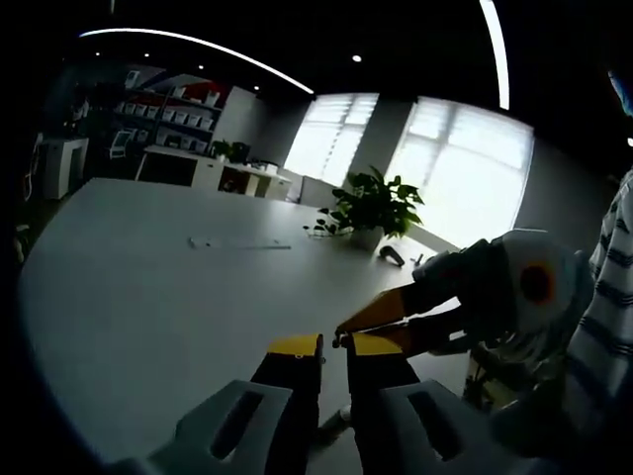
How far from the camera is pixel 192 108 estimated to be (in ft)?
10.660

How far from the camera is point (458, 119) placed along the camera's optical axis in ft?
6.677

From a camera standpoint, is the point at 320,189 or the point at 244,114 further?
the point at 244,114

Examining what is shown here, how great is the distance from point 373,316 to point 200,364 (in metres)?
0.205

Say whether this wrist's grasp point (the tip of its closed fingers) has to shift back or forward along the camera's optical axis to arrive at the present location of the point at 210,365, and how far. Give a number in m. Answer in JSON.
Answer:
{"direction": "forward", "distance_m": 0.065}

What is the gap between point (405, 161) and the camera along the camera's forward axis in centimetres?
255.3

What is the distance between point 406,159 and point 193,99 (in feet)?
15.103

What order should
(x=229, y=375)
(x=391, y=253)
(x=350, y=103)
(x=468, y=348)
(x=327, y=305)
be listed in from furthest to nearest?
1. (x=350, y=103)
2. (x=391, y=253)
3. (x=327, y=305)
4. (x=229, y=375)
5. (x=468, y=348)

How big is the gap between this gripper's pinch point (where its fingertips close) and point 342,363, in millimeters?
196

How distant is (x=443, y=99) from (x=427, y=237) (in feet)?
6.437

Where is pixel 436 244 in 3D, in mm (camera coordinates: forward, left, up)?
(2261, -1239, -29)

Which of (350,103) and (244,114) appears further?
(244,114)

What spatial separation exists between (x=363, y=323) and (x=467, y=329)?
0.080 m

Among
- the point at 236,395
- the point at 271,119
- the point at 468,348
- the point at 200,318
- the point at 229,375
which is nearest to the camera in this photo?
the point at 236,395

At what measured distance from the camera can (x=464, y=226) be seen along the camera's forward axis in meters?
2.080

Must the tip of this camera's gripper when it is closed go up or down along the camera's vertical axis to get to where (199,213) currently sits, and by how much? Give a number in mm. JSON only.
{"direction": "up", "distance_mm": 153}

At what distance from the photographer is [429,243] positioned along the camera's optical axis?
2.316 metres

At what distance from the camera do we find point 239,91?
383.2 cm

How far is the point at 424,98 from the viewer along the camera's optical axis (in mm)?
2301

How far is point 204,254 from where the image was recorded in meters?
0.387

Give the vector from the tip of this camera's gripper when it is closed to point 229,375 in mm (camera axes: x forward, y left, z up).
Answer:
(67, 119, -92)

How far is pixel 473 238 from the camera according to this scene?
2.007 meters

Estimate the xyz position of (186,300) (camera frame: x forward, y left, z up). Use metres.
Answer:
(0.252, 0.219, -0.087)

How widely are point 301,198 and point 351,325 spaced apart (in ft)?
5.353

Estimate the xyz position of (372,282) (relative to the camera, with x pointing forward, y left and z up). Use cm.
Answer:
(60.5, -12.1, -11.8)

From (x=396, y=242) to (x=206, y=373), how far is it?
1.367 meters

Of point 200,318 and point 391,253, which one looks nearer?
point 200,318
